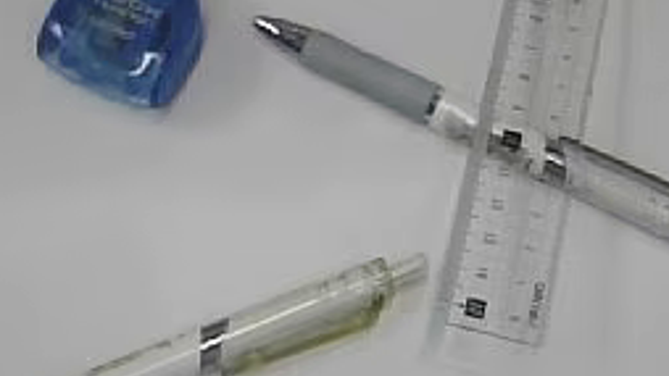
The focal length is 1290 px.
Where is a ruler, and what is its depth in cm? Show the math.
Pixel: (507, 222)
Opposite edges: (484, 85), (588, 105)
Span in pixels = √((588 - 484)² + (105 - 85)²) = 106 px
Actual span ≈ 3.0 cm
Distance = focal length × actual span / span in pixels = 1290 × 3.0 / 106 = 36.5 cm
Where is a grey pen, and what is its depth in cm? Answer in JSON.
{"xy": [625, 190], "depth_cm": 35.4}
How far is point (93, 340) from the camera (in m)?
0.330
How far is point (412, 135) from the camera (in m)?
0.360
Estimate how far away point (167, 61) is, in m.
0.342
